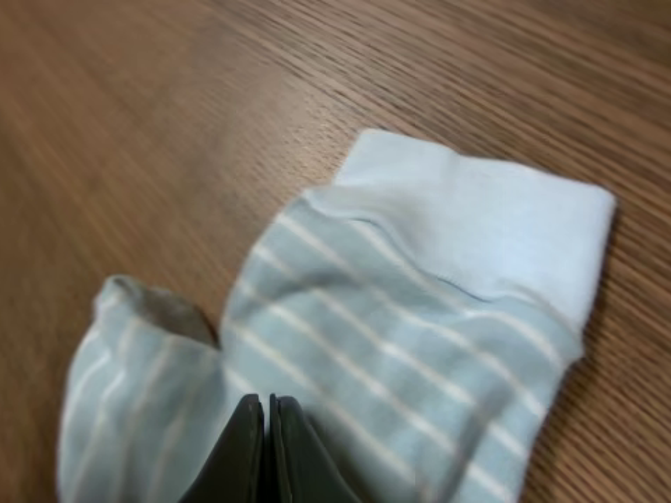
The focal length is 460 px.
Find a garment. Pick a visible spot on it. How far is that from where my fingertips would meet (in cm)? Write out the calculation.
Where the fingertips would meet: pixel (275, 416), depth ~ 9.5 cm
Garment: pixel (413, 298), depth ~ 10.6 cm
Forward = object depth - fingertip depth = 10.6 - 9.5 = 1.1 cm
Right of the fingertips ~ 3.2 cm
Down from the fingertips ~ -2.4 cm
Distance = sqrt(forward**2 + right**2 + down**2) = sqrt(1.1**2 + 3.2**2 + (-2.4)**2) = 4.1 cm
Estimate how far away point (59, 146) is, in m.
0.20
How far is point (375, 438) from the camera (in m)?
0.10
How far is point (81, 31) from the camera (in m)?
0.21
